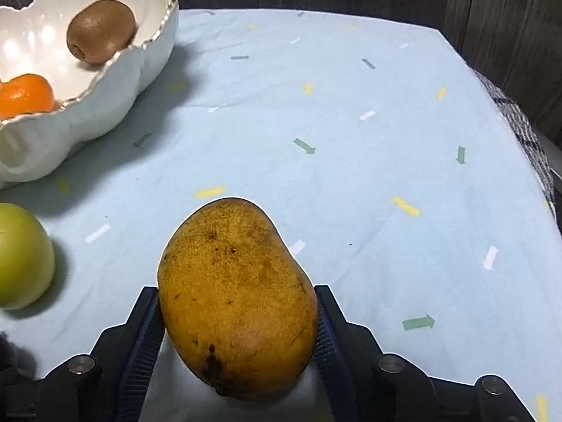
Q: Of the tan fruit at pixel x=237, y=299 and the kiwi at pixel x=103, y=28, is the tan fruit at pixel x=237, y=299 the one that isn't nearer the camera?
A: No
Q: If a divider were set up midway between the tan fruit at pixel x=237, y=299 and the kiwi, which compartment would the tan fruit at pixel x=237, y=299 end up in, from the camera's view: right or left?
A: Right
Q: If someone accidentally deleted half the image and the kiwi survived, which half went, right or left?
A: Right
